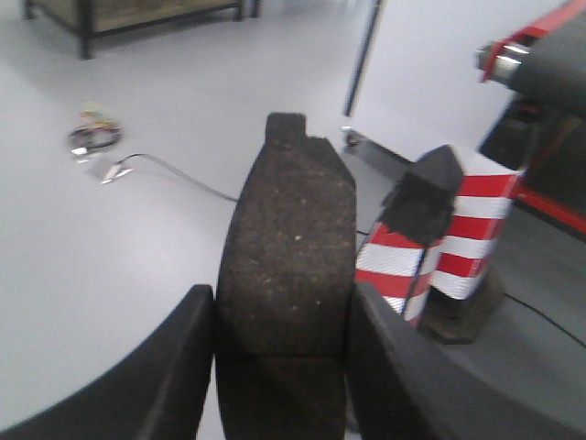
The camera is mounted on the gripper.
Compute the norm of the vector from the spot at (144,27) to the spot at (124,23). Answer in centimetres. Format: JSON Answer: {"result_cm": 35.8}
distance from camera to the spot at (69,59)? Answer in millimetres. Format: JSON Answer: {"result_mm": 2312}
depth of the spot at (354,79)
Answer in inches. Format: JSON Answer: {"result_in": 71.7}
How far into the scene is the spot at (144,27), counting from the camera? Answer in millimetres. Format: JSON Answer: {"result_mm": 2710}
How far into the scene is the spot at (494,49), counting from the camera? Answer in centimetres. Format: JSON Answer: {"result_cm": 95.5}
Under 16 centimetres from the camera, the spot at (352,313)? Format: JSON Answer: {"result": true}
